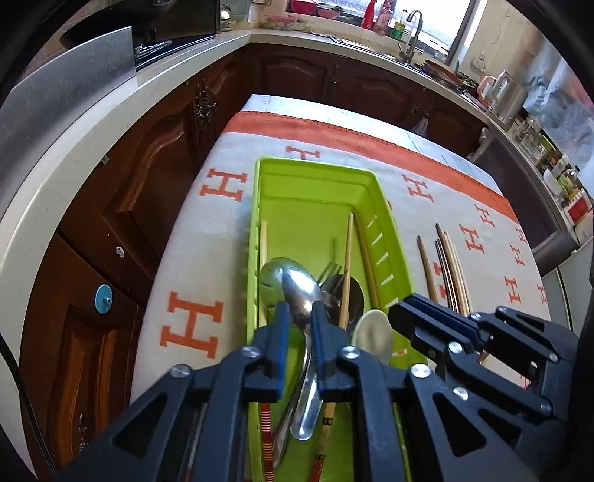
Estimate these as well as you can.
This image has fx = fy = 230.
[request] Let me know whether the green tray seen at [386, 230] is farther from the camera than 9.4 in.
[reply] No
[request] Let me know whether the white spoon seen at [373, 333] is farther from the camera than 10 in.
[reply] No
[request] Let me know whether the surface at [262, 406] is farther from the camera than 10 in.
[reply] No
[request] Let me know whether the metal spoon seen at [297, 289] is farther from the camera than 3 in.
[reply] Yes
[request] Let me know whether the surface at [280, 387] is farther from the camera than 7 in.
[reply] No
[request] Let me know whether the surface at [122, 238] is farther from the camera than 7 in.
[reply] Yes
